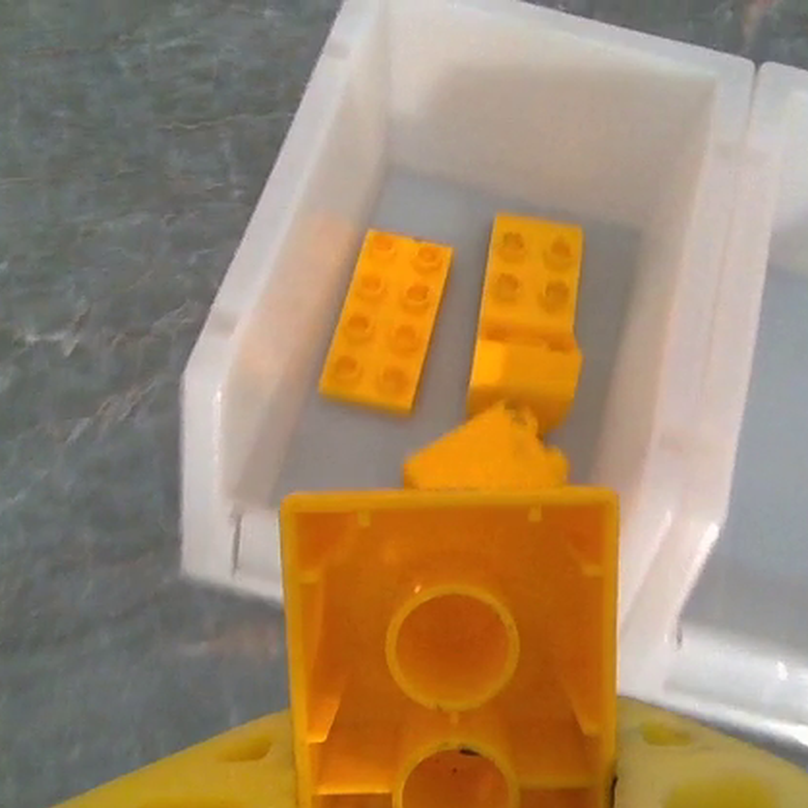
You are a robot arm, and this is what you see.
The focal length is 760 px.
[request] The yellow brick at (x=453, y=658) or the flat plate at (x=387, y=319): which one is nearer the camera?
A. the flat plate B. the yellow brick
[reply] B
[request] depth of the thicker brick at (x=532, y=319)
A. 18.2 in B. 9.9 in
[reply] B
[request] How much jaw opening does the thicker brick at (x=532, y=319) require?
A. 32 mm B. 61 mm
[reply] A
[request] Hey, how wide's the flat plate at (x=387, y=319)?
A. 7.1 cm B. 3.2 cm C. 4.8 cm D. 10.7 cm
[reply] B
